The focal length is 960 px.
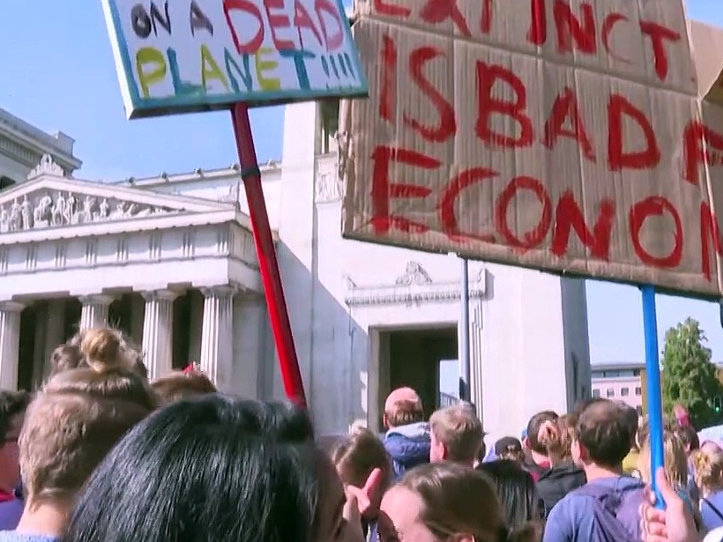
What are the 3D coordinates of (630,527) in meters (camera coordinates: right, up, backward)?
(1.10, -1.05, -3.87)

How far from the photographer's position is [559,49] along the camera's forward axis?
3.59 m

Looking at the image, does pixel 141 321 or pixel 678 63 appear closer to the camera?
pixel 678 63

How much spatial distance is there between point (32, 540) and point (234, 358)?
2827 cm

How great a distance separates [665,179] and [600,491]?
4.46ft

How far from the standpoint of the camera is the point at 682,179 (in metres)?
3.61

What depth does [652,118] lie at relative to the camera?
3.62 meters

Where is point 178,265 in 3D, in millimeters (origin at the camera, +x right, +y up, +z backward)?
(-5644, 160, -30010)

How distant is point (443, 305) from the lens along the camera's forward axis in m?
28.8

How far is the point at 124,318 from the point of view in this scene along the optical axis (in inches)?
1350

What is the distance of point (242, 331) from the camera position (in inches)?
1192

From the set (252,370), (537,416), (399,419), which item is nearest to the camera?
(399,419)

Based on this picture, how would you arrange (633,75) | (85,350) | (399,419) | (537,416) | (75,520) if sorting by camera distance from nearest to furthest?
(75,520) < (85,350) < (633,75) < (399,419) < (537,416)

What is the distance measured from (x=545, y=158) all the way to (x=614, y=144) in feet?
1.01

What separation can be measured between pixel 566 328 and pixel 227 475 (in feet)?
91.2

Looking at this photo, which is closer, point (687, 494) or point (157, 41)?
point (157, 41)

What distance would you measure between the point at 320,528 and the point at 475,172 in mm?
2301

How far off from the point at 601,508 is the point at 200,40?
2448 millimetres

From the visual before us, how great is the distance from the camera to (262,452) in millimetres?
1129

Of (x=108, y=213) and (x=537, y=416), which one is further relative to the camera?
(x=108, y=213)

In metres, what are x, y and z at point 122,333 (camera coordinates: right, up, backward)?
(-0.85, -0.22, -3.44)

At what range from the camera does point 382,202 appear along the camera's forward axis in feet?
10.3

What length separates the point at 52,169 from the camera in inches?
1288
